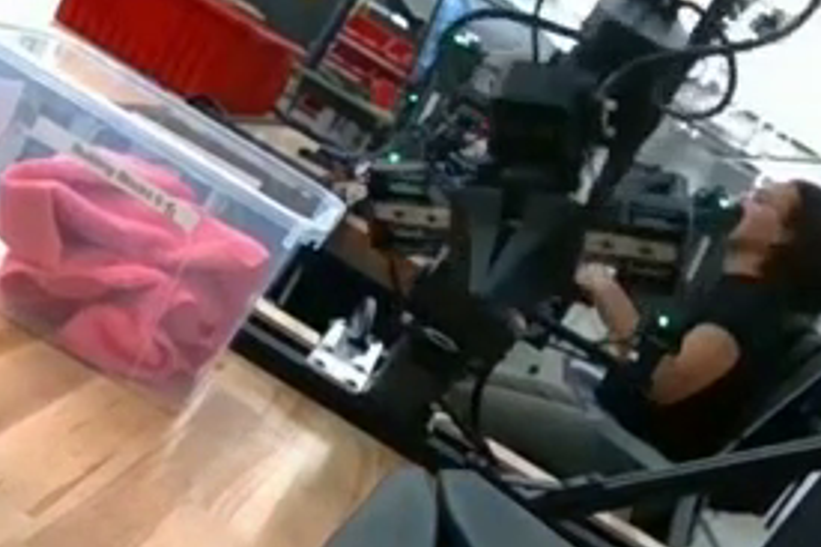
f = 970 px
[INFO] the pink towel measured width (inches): 7
